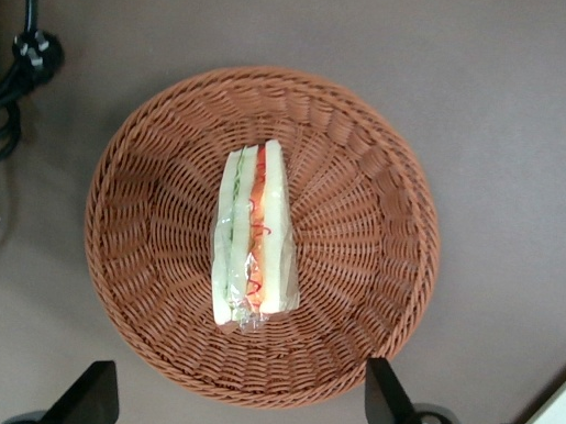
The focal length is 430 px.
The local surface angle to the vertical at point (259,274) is 49 degrees.
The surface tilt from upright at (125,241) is 29 degrees.
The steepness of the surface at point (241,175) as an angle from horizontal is 53 degrees.
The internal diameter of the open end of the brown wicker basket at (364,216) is 28 cm.
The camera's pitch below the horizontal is 77 degrees.
